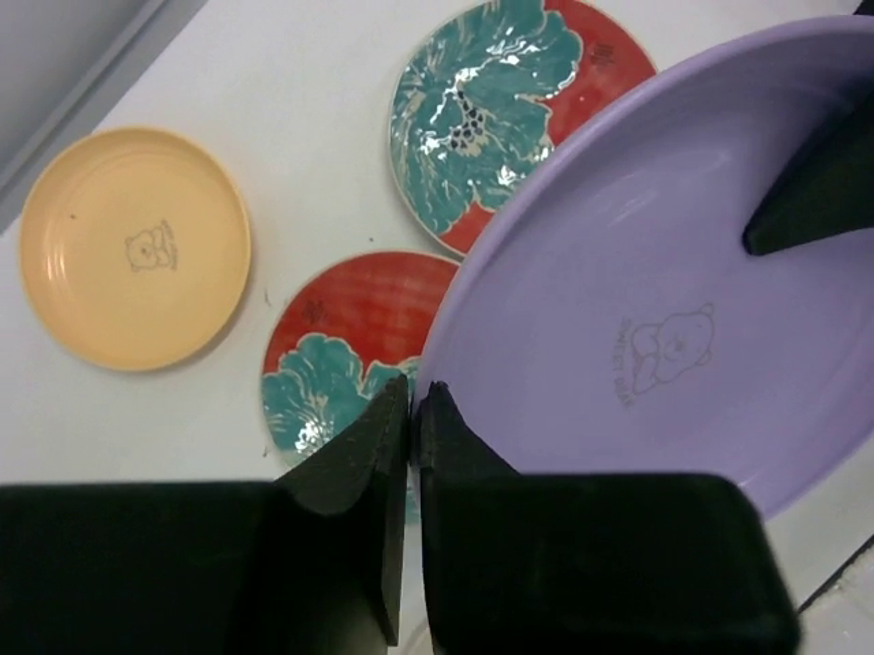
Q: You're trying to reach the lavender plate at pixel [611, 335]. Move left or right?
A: Right
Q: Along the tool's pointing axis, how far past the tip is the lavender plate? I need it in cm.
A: About 2.7 cm
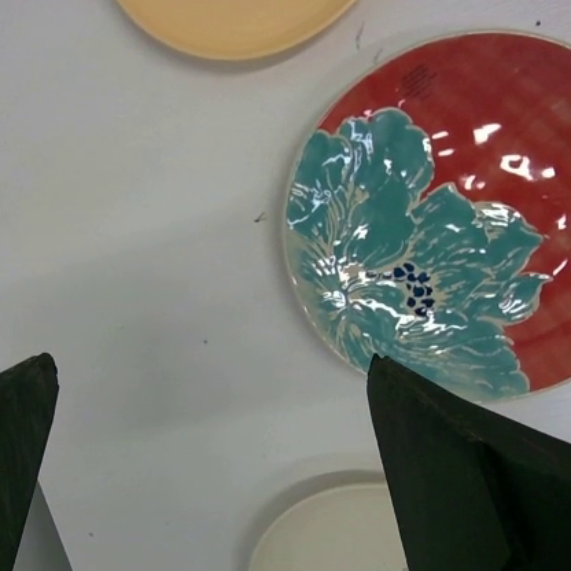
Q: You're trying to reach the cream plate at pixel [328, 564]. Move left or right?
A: Right
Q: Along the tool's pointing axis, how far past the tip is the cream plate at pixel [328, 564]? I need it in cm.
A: About 2.6 cm
